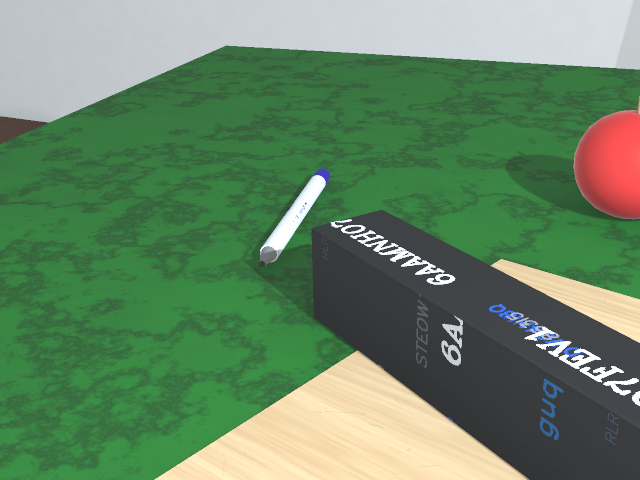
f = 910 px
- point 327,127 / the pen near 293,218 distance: 22 cm
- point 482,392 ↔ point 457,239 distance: 20 cm
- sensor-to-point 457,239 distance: 52 cm
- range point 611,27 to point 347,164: 207 cm
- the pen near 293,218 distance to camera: 53 cm
